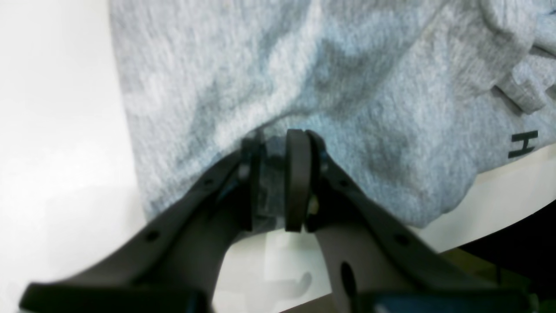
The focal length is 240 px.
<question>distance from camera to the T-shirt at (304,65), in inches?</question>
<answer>From the viewpoint of this photo, the T-shirt at (304,65) is 4.4 inches away.</answer>
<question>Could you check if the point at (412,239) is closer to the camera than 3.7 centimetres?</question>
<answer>No</answer>
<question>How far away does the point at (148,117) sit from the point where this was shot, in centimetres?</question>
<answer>The depth of the point at (148,117) is 9.8 centimetres.</answer>
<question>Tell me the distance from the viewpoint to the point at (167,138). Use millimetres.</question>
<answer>Measured from the camera, the point at (167,138) is 100 millimetres away.</answer>
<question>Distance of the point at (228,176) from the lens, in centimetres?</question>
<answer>The depth of the point at (228,176) is 8.8 centimetres.</answer>
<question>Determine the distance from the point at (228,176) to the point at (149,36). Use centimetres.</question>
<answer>The estimated distance from the point at (149,36) to the point at (228,176) is 6.1 centimetres.</answer>
